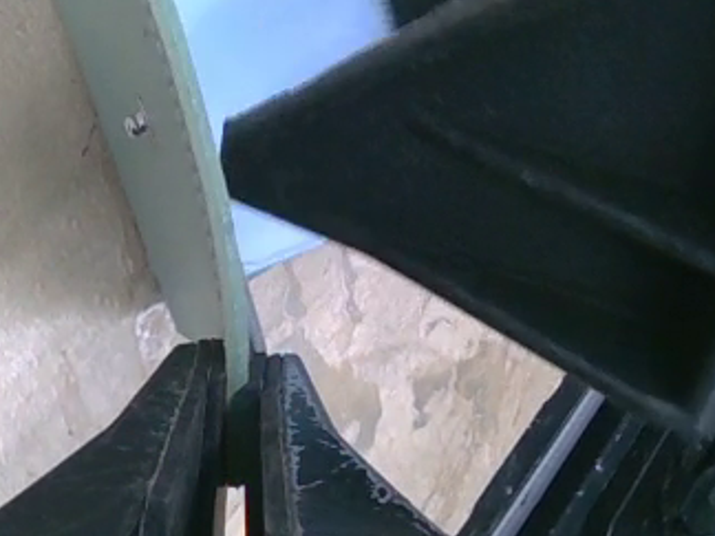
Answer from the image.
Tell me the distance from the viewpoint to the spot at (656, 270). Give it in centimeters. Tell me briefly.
The camera is separated from the spot at (656, 270) by 12.7cm.
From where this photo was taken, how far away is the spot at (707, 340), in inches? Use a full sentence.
Looking through the camera, the spot at (707, 340) is about 4.9in away.
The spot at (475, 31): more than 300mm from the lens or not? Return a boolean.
False
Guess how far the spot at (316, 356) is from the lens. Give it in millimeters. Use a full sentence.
In camera coordinates, the spot at (316, 356) has a depth of 252mm.
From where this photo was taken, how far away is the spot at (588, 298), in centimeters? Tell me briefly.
The spot at (588, 298) lies at roughly 13.3cm from the camera.
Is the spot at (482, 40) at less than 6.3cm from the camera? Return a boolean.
False
